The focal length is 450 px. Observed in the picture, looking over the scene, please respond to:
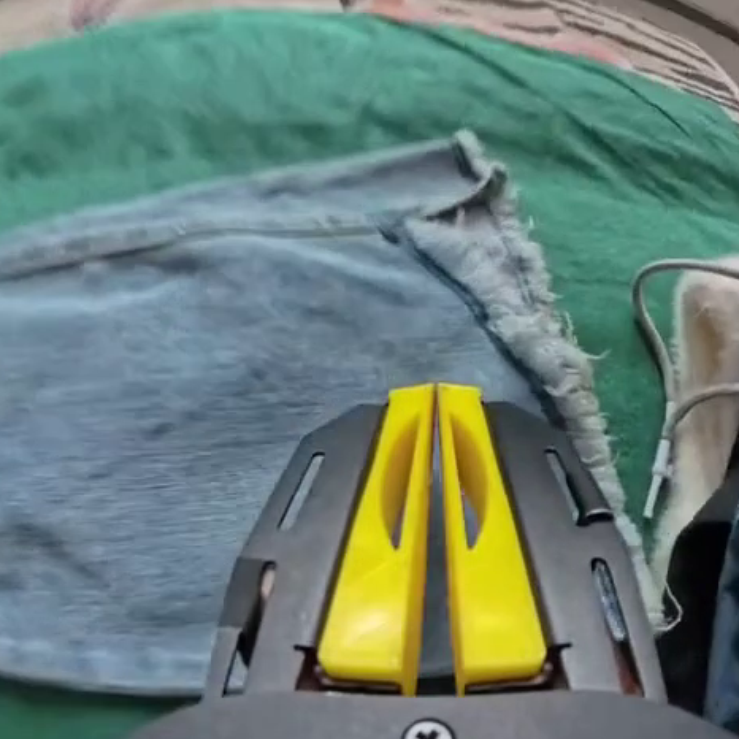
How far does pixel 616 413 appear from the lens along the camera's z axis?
0.288m

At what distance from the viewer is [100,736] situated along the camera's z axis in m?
0.187

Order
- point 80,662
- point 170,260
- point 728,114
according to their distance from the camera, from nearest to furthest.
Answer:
1. point 80,662
2. point 170,260
3. point 728,114

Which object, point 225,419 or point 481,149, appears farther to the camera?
point 481,149

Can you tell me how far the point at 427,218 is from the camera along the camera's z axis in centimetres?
30.9

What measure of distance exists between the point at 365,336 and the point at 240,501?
119 millimetres

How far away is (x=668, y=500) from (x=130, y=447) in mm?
337

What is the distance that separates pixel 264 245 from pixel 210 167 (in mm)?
111

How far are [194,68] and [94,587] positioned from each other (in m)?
0.436

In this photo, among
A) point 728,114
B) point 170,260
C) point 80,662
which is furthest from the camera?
point 728,114

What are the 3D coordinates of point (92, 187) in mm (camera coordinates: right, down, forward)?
(-231, -150, 325)

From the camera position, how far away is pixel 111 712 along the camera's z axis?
0.636ft

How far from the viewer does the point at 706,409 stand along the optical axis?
0.251m

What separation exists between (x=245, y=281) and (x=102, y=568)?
185 millimetres

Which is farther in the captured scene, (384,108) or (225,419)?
(384,108)

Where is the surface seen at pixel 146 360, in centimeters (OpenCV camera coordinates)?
(-13.3, -0.7, 25.5)

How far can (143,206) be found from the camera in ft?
1.007

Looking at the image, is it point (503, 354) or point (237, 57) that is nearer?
point (503, 354)

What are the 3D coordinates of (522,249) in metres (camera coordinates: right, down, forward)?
(0.104, -0.085, 0.295)

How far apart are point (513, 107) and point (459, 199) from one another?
172 millimetres

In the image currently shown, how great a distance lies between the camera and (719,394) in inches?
9.24

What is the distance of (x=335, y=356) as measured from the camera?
0.875 feet

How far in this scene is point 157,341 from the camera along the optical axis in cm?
26.2
